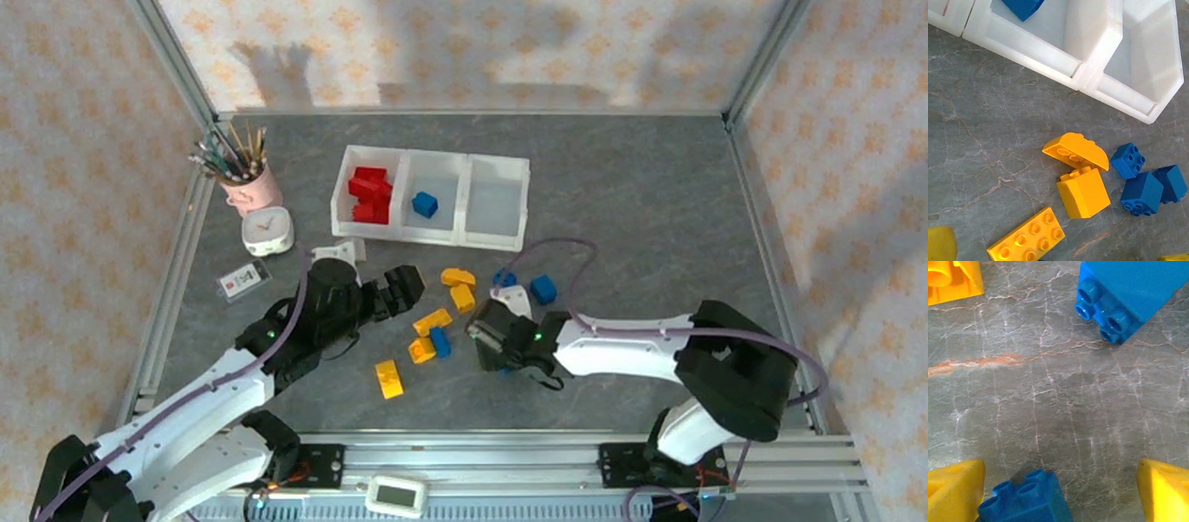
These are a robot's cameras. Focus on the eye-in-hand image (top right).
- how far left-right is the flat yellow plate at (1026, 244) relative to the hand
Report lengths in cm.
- 4.4 centimeters left
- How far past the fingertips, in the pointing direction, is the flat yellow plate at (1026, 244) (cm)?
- ~8.6 centimeters
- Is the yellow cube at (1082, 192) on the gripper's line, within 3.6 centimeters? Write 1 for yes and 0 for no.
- 0
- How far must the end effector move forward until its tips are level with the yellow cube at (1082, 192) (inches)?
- ~4.9 inches
